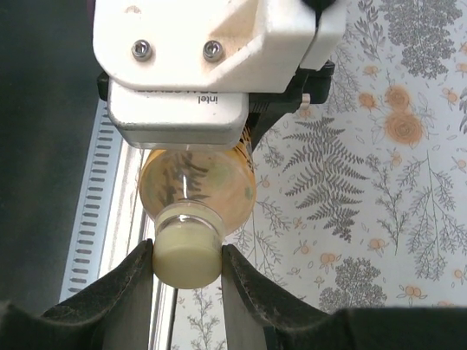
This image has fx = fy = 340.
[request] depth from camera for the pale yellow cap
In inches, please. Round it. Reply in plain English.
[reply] Looks like 5 inches.
